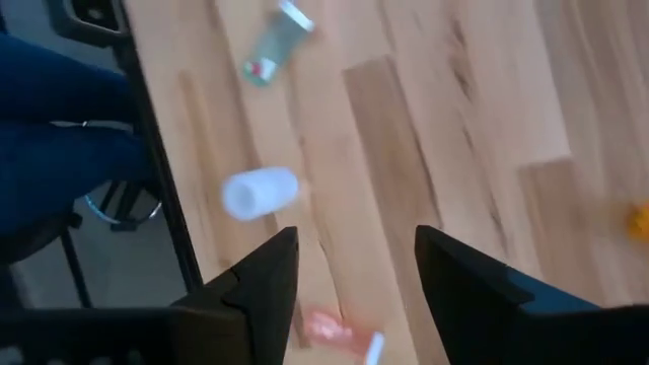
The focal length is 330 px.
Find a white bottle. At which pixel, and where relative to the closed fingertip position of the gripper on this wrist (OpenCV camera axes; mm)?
(258, 193), offset (-58, -12, 104)

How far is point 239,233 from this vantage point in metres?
0.29

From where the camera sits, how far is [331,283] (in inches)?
10.78

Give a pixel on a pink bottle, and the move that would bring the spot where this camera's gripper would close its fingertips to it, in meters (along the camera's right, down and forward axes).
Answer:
(340, 333), offset (-0.003, 0.109, 0.168)

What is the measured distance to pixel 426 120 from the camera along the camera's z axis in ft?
0.77

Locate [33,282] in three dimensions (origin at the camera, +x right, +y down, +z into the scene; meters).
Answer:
(-1.499, 0.502, 1.637)

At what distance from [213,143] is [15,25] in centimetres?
183.1

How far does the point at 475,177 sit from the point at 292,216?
0.14 m

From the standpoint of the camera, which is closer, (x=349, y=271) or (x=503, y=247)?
(x=503, y=247)

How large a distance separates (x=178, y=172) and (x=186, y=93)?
0.239ft

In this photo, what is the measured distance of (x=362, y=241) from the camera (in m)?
0.26

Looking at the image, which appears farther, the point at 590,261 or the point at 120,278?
the point at 120,278

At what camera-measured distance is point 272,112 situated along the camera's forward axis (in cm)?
26.9

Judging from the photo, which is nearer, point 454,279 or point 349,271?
point 454,279

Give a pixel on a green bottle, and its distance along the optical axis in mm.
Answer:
[271, 41], 251 mm

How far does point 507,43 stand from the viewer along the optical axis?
0.695 ft

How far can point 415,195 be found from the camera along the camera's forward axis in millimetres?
243

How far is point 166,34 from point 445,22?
236mm

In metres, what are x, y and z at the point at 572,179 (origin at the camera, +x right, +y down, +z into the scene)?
(0.157, -0.002, 0.212)

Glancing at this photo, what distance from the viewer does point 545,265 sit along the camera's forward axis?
224 millimetres
